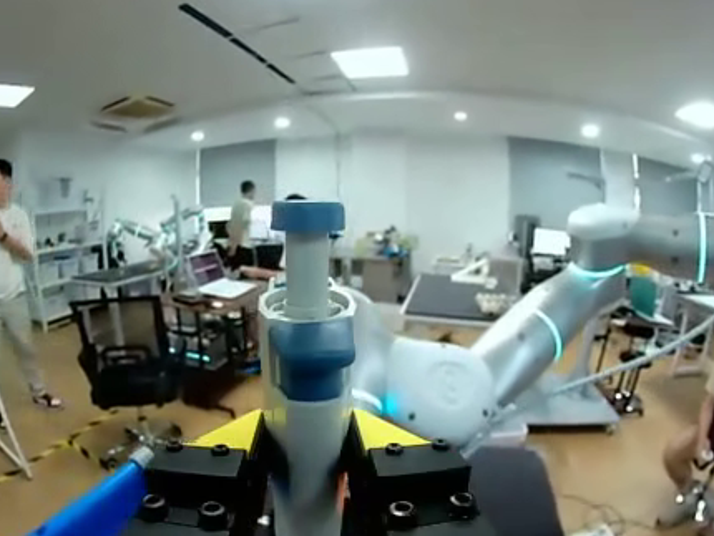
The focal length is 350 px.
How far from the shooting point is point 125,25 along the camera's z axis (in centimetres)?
158.9

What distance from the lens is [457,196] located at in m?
5.082

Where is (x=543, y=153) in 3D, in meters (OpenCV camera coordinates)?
(2.924, -1.746, 4.696)

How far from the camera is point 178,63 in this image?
2.416 m

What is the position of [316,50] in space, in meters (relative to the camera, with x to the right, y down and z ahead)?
(-0.276, -1.834, 2.552)

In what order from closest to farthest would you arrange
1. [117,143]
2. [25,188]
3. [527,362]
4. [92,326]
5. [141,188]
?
[527,362]
[92,326]
[25,188]
[117,143]
[141,188]

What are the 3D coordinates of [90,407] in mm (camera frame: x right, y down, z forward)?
(-1786, 962, 1761)

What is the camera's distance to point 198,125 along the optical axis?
13.406 ft

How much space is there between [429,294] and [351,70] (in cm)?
212.1

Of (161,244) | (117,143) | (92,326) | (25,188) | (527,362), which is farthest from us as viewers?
(117,143)

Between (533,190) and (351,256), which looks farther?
(533,190)

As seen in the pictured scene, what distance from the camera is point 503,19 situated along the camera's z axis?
1848 millimetres

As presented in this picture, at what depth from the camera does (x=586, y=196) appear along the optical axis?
4.617m

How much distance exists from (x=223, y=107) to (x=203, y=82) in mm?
888

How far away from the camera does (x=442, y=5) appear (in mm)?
1803

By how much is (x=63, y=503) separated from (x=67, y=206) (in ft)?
13.095

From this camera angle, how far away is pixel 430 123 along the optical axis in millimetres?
4624

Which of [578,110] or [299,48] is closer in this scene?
[299,48]

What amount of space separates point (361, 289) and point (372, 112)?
2.224 meters

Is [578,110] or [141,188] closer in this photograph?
[578,110]

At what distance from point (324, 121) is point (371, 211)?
5.002 feet

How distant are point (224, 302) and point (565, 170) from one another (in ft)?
16.942

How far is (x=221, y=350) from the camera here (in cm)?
260.7
